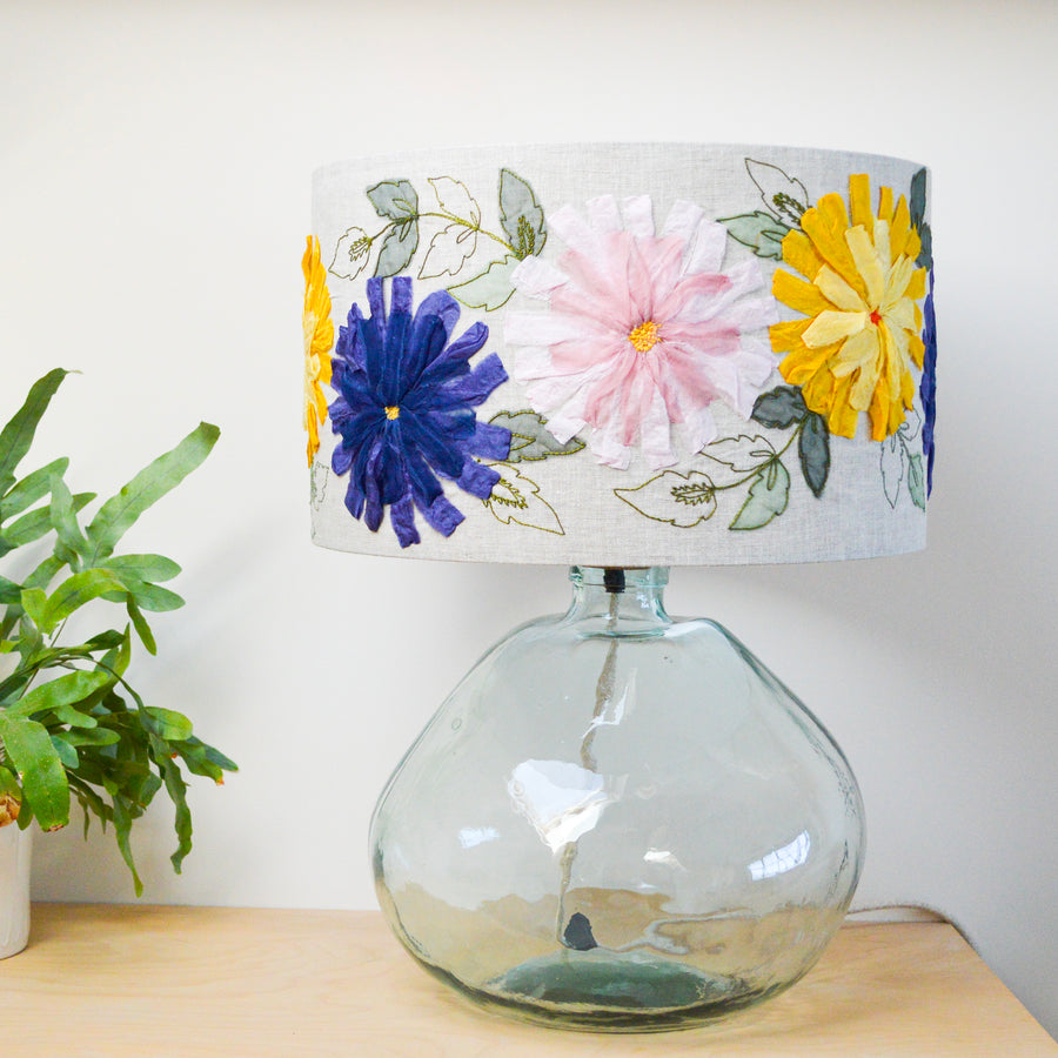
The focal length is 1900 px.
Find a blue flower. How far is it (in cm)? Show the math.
Pixel: (412, 410)
Edges: (404, 276), (416, 542)
Span in the image = √((416 − 404)² + (542 − 276)²) = 266 px
Actual span ≈ 14.8 cm
Distance from the camera = focal length × actual span / span in the image = 1900 × 14.8 / 266 = 105.7 cm
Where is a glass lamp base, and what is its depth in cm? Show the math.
Pixel: (618, 822)
Edges: (375, 846), (858, 801)
Span in the image = √((858 − 375)² + (846 − 801)²) = 485 px
Actual span ≈ 29.8 cm
Distance from the camera = focal length × actual span / span in the image = 1900 × 29.8 / 485 = 116.7 cm
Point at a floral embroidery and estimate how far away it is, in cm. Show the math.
Pixel: (638, 329)
Edges: (627, 200), (655, 466)
Span in the image = √((655 − 627)² + (466 − 200)²) = 267 px
Actual span ≈ 14.2 cm
Distance from the camera = focal length × actual span / span in the image = 1900 × 14.2 / 267 = 101.0 cm
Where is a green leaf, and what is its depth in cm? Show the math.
Pixel: (148, 489)
Edges: (89, 556), (214, 426)
Span in the image = √((214 − 89)² + (556 − 426)²) = 180 px
Actual span ≈ 12.6 cm
Distance from the camera = focal length × actual span / span in the image = 1900 × 12.6 / 180 = 133.0 cm
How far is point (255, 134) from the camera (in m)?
1.430
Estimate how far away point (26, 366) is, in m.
1.460
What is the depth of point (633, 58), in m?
1.409
